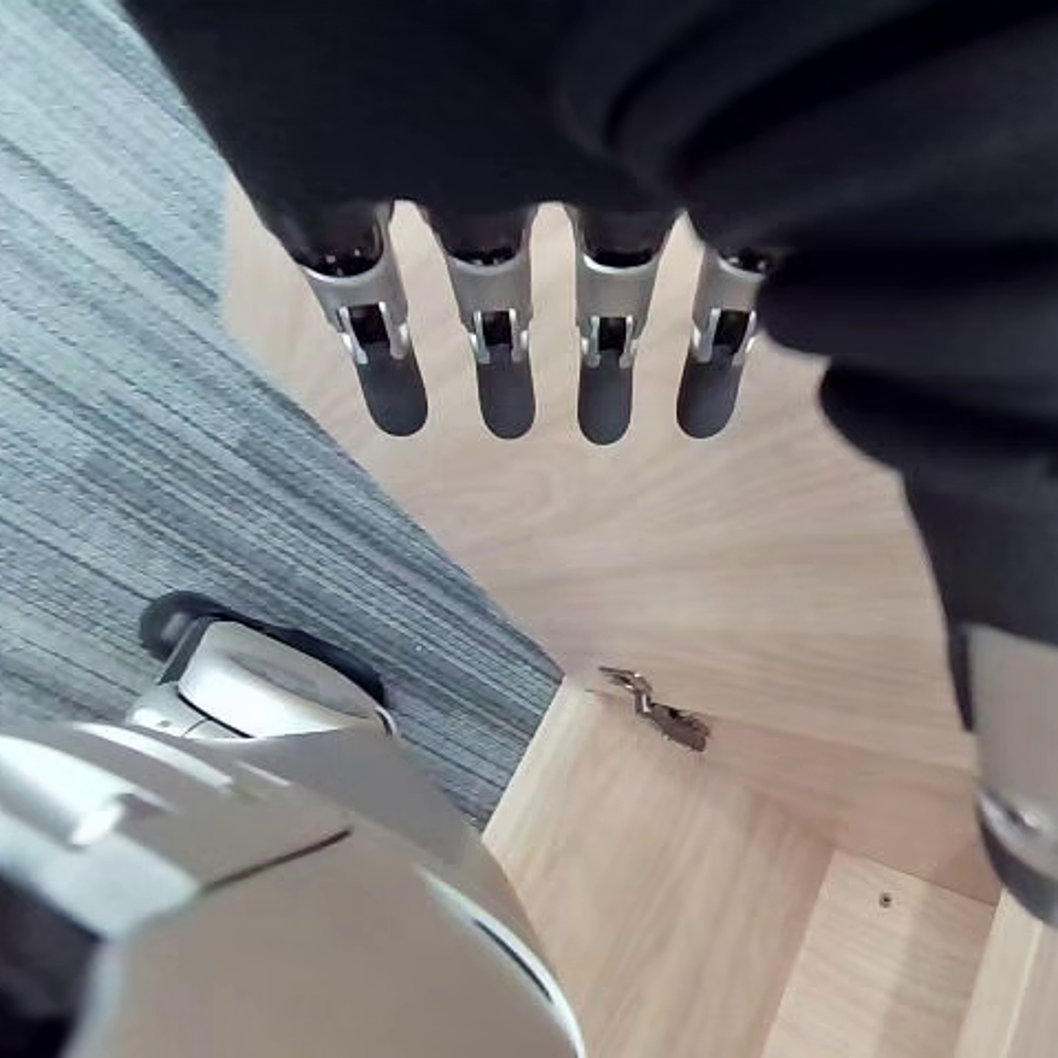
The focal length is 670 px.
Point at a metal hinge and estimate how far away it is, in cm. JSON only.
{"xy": [662, 715], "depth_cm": 53.1}
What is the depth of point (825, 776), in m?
0.493
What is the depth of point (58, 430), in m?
0.503
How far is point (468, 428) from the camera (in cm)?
36.6
